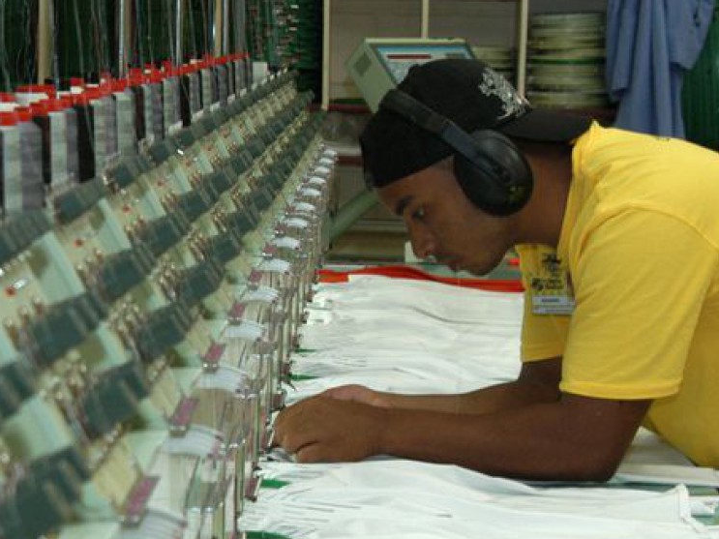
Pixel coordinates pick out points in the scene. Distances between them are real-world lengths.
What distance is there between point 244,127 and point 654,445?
1.00 metres

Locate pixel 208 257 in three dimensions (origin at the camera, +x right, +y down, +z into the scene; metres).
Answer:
(-0.18, -0.01, 2.02)

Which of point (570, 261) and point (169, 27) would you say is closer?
point (570, 261)

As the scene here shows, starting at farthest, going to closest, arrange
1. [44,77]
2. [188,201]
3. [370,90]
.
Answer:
[370,90]
[44,77]
[188,201]

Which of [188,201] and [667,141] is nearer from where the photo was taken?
[188,201]

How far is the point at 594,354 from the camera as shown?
2.39m

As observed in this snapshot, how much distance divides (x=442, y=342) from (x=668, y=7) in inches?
151

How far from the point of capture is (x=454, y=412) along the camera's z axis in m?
2.63

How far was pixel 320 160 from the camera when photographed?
4.65m

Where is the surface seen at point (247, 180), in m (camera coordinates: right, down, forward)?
(-0.19, -0.15, 2.86)

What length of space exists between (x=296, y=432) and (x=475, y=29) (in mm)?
5388

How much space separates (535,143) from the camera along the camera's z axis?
2573 mm

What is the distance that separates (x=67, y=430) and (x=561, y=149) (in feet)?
5.04

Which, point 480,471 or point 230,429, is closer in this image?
point 230,429

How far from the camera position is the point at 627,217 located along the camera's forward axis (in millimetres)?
2393

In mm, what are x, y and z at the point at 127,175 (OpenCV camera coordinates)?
(-242, -98, 1796)

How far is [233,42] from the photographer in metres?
4.62

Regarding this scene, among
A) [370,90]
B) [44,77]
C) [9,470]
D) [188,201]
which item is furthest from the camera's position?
[370,90]

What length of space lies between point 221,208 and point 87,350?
1.07m

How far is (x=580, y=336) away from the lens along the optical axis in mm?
2408

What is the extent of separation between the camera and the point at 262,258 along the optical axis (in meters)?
2.51

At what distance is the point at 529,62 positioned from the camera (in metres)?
7.28

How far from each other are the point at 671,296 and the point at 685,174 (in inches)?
7.4
